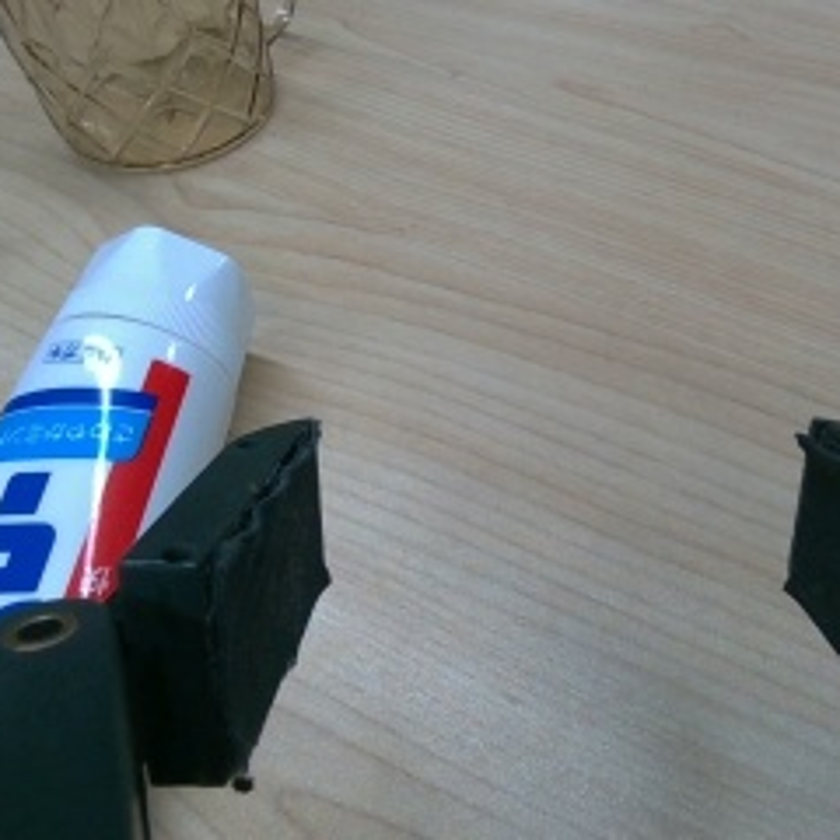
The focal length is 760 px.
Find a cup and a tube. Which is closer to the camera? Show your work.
Cup: at (145, 78), depth ≈ 21.6 cm
Tube: at (85, 456), depth ≈ 13.3 cm
Comparison: 13.3 < 21.6
Closer to the camera: tube
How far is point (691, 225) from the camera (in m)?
0.214
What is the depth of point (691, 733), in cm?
13.6
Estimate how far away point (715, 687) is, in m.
0.140
